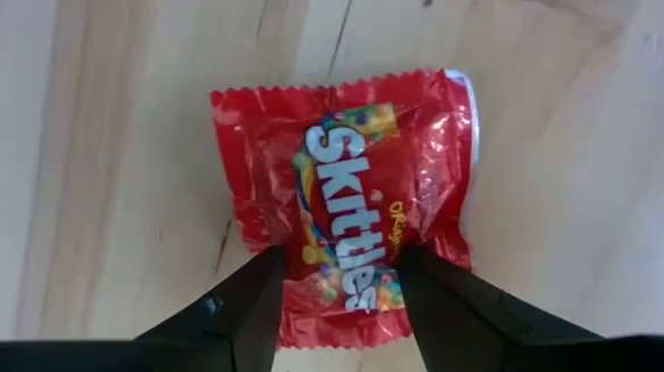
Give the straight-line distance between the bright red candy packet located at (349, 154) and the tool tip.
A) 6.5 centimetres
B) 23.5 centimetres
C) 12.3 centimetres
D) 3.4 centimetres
D)
